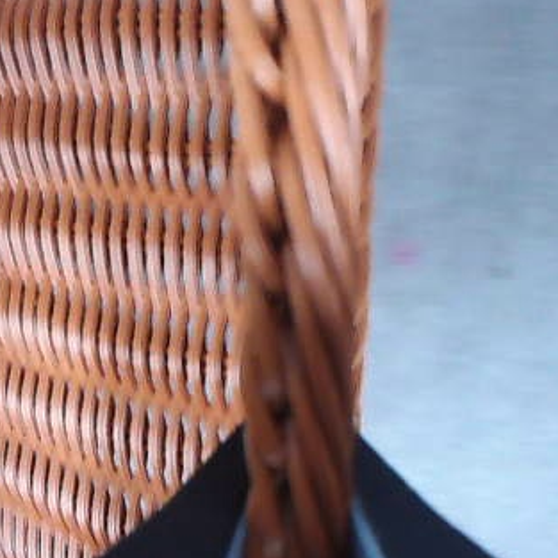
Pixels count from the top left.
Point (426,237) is 0.0 cm above the floor.
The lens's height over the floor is 31.6 cm.
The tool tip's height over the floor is 18.8 cm.
